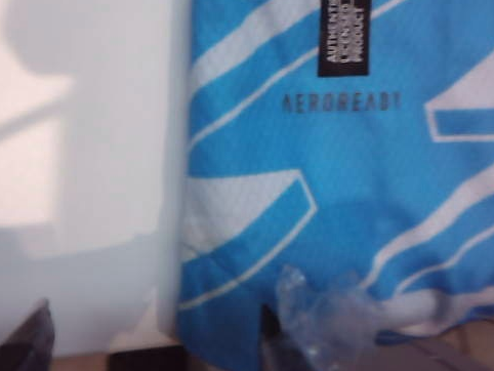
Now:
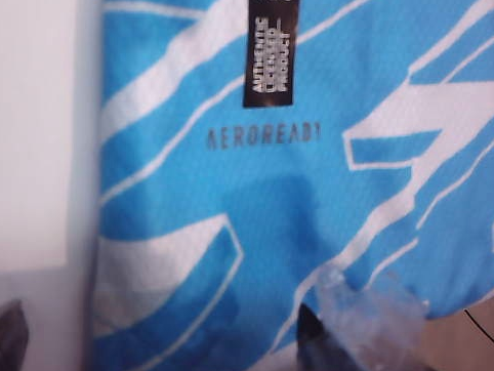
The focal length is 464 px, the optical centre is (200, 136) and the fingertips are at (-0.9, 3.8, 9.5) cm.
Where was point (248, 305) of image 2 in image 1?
[321, 255]
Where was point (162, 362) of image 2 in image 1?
[237, 287]
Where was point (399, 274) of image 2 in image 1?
[490, 253]
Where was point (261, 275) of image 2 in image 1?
[336, 231]
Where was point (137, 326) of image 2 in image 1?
[216, 252]
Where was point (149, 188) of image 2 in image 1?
[226, 135]
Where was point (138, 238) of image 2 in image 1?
[216, 176]
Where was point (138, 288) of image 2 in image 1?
[218, 221]
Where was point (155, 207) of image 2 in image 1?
[231, 151]
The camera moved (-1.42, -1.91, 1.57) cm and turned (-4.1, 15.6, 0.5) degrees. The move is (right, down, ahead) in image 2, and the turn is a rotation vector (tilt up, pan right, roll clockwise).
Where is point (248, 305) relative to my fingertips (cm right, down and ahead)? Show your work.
Match in image 1: (321, 255)
Lens distortion: small
With the camera's turn undone = (321, 255) rotated by (4.1, -15.6, -0.5) degrees = (192, 216)
Parallax in y = 216 - 305 = -89 px
Pixels from centre = 216 - 136 = 80 px
Depth = (focal length · move down - pixels from centre · move ahead) / parallax = (464 · (-1.91) - 80 · 1.57) / (-89) = (-886.24 - 125.6) / (-89) = -1011.84 / (-89) = 11.4 cm
Right of the camera = (x - centre x) · depth / focal length = (248 - 200) · 11.4 / 464 = 1.2 cm
Down from the camera = (y - centre y) · depth / focal length = (305 - 136) · 11.4 / 464 = 4.2 cm
Offset = (right, down, depth) - fingertips = (1.2, 4.2, 11.4) - (-0.9, 3.8, 9.5) = (2.1, 0.4, 1.9) cm
Would the fingertips close on that exact spot? maybe
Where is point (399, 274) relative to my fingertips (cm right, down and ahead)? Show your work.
Match in image 1: (490, 253)
Lens distortion: small
With the camera's turn undone = (490, 253) rotated by (4.1, -15.6, -0.5) degrees = (335, 205)
Parallax in y = 205 - 274 = -69 px
Pixels from centre = 205 - 136 = 69 px
Depth = (focal length · move down - pixels from centre · move ahead) / parallax = (464 · (-1.91) - 69 · 1.57) / (-69) = (-886.24 - 108.33) / (-69) = -994.57 / (-69) = 14.4 cm
Right of the camera = (x - centre x) · depth / focal length = (399 - 200) · 14.4 / 464 = 6.2 cm
Down from the camera = (y - centre y) · depth / focal length = (274 - 136) · 14.4 / 464 = 4.3 cm
Offset = (right, down, depth) - fingertips = (6.2, 4.3, 14.4) - (-0.9, 3.8, 9.5) = (7.1, 0.5, 4.9) cm
Would the fingertips close on that exact spot? no
